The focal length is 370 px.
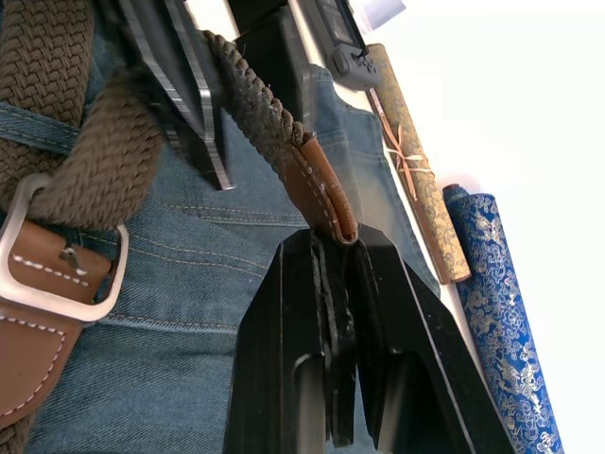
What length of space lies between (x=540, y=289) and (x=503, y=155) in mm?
213

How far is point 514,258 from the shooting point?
558 mm

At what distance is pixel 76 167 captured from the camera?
106 mm

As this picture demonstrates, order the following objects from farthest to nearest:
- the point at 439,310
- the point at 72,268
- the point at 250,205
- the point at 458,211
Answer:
the point at 458,211 > the point at 250,205 > the point at 72,268 > the point at 439,310

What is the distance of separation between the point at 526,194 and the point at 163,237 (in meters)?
0.557

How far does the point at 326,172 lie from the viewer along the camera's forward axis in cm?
7.8

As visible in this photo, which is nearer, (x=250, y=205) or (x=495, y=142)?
(x=250, y=205)

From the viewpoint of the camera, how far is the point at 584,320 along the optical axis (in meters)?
0.499

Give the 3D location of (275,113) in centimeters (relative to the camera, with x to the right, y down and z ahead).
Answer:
(-0.6, -2.4, 8.0)

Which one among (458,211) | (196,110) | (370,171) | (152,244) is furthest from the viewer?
(458,211)

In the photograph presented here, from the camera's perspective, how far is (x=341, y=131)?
1.322 ft

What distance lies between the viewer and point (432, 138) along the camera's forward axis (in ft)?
2.159

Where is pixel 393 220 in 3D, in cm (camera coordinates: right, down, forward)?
(11.2, -0.4, 45.8)

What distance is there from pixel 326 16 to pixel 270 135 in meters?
0.466

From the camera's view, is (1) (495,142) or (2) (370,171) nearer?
(2) (370,171)

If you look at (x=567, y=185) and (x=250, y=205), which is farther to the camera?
(x=567, y=185)

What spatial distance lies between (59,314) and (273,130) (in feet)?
0.290

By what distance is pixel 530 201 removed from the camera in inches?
21.88

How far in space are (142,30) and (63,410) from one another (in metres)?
0.127

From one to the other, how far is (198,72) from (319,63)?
0.410 meters

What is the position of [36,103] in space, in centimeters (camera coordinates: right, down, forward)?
(-9.7, -4.4, 13.3)

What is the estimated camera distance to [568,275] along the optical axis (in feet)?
1.692

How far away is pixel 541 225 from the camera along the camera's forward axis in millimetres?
544
